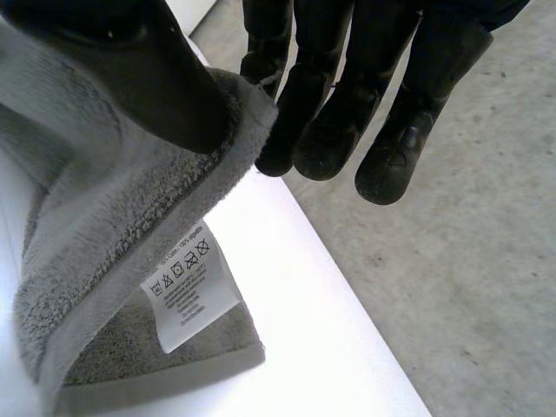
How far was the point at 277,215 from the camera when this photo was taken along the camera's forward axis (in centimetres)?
61.0

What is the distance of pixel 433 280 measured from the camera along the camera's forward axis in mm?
590

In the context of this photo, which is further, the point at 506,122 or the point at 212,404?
the point at 506,122

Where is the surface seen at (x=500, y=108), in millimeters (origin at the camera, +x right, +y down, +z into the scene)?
(372, -161, 558)

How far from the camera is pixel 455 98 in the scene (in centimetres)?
59.5

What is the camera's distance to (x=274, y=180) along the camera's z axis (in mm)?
722

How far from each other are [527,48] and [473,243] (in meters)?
0.326

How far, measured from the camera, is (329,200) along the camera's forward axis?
704mm

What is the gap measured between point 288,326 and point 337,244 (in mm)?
296

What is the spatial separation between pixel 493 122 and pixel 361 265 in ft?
1.090

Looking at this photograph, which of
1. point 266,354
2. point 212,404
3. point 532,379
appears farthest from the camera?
point 532,379

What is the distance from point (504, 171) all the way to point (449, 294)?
0.221 meters

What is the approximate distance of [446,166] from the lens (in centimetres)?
59.4

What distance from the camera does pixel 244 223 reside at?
0.491 m

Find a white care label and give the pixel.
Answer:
(187,291)

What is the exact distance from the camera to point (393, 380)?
0.548 m

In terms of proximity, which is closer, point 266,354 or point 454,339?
point 266,354

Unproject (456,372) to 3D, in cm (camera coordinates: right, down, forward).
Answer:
(29.9, 27.5, 55.8)
